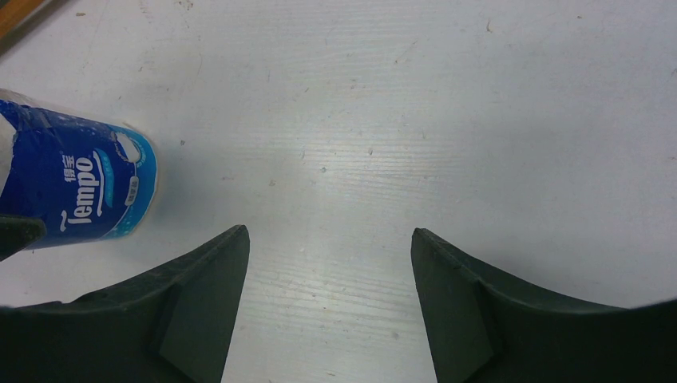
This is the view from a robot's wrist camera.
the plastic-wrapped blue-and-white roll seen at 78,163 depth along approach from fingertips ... 0.083m
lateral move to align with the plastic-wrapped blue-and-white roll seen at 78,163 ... 0.172m to the left
